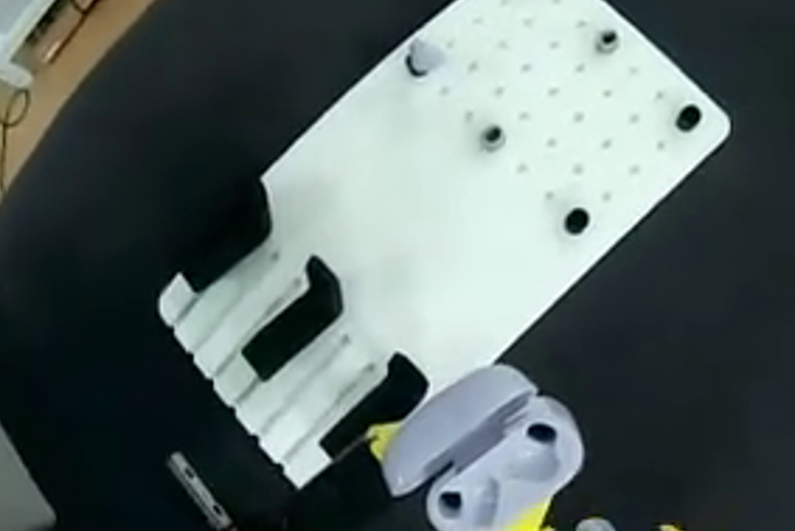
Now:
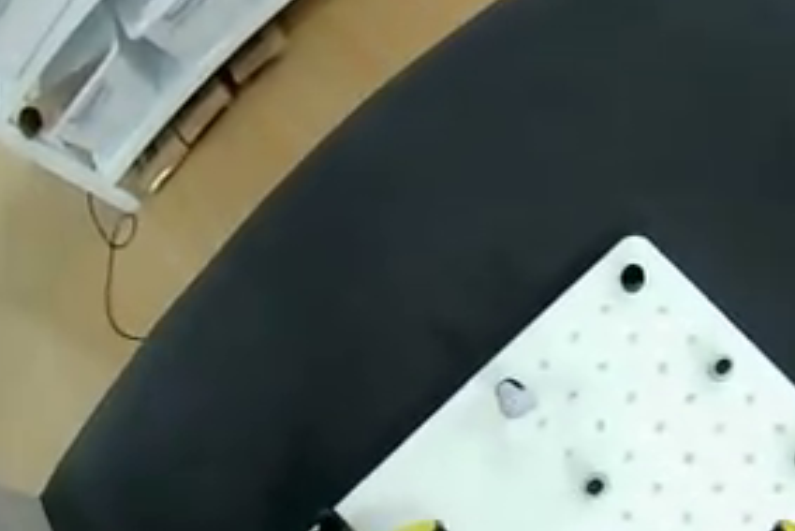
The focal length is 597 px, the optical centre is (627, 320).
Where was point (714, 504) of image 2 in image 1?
[603, 157]
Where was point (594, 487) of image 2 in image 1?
[492, 136]
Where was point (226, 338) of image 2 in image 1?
[149, 74]
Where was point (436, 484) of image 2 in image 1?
[344, 154]
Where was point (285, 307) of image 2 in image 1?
[210, 34]
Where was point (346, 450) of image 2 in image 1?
[259, 144]
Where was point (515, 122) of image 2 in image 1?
out of view
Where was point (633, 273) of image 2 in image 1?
out of view
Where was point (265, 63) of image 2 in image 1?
out of view
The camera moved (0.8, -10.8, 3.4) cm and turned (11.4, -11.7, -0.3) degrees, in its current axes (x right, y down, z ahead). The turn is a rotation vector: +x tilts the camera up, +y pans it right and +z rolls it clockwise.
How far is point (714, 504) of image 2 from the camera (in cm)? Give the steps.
In image 1: (603, 157)
Lens distortion: too large to triangulate
Depth ≈ 26.5 cm
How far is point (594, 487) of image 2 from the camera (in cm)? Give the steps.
In image 1: (492, 136)
Lens distortion: too large to triangulate
Depth ≈ 26.3 cm
